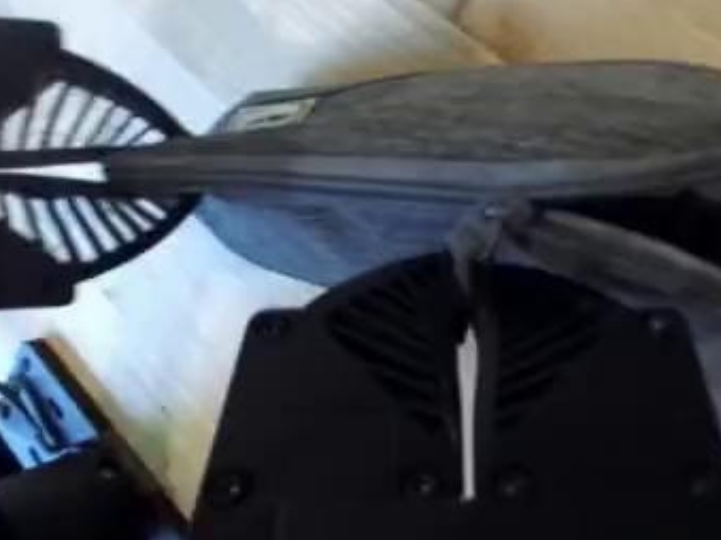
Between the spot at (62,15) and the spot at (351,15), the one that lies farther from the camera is the spot at (62,15).
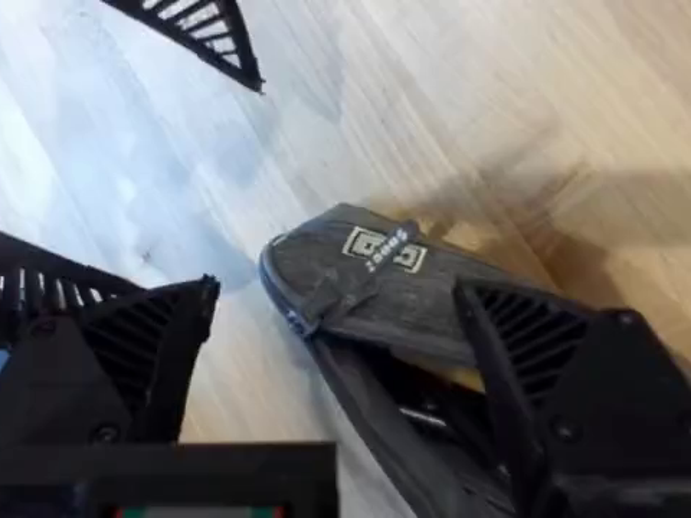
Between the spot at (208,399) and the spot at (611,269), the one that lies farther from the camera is the spot at (208,399).
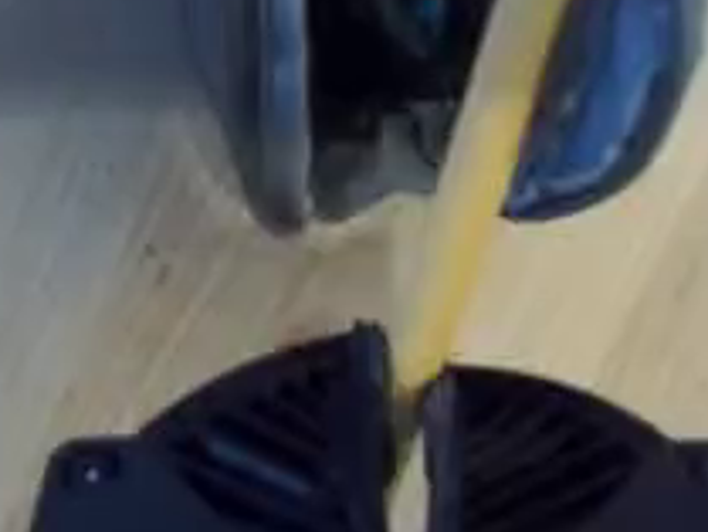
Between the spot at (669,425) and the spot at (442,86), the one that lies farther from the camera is the spot at (669,425).
